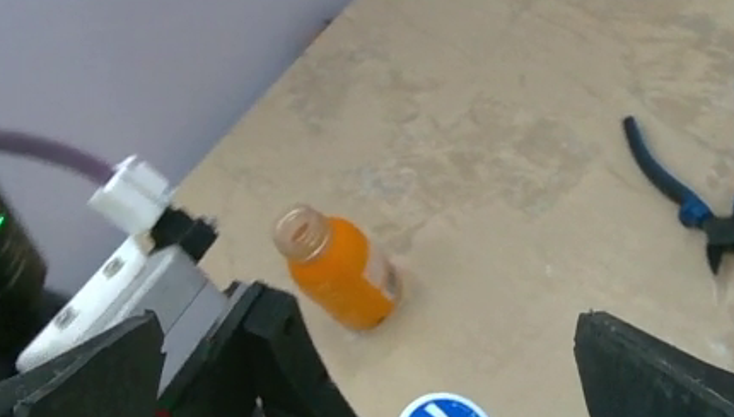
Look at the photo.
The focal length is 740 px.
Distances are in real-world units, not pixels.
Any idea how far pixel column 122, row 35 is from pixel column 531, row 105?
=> 41.5 cm
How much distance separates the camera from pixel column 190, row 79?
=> 80.8 cm
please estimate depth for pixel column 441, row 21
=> 75.8 cm
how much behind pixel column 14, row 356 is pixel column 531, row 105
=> 36.3 cm
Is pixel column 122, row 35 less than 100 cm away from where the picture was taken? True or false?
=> true
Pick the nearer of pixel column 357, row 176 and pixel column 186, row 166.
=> pixel column 357, row 176
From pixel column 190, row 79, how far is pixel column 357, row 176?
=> 24.4 cm
